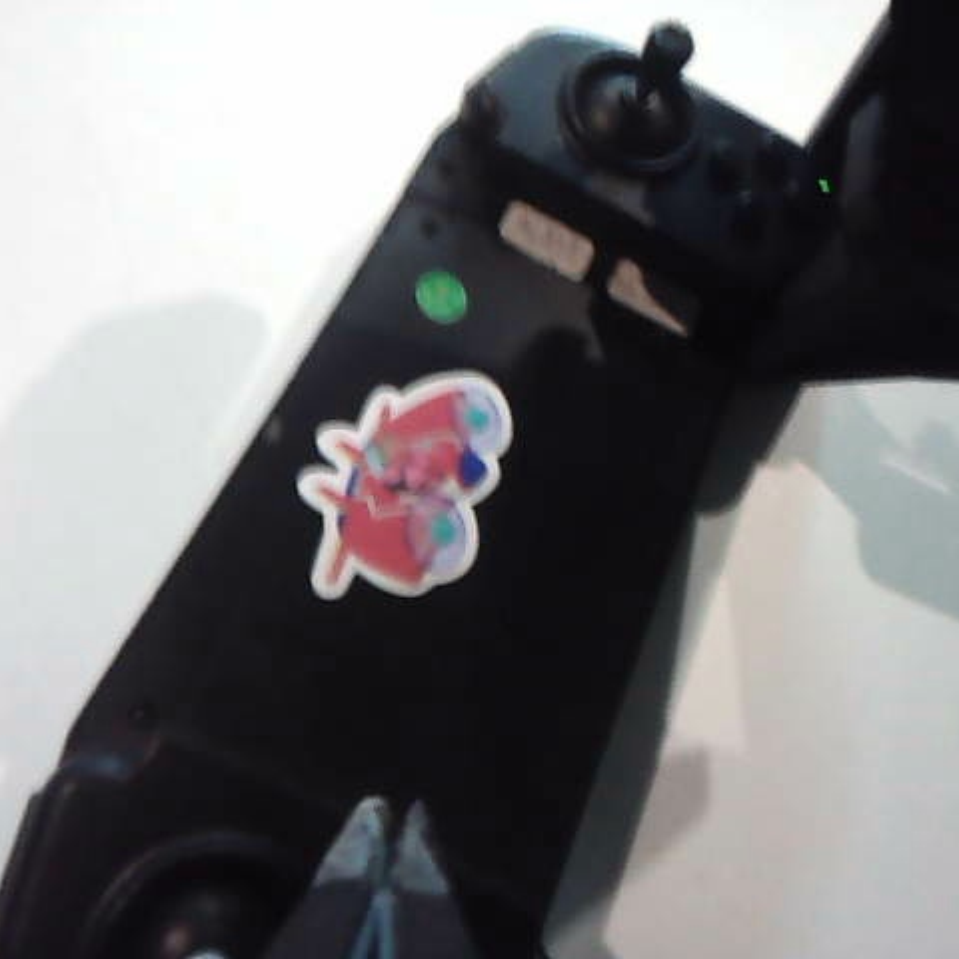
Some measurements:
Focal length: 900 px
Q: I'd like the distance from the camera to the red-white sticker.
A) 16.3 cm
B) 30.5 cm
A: A
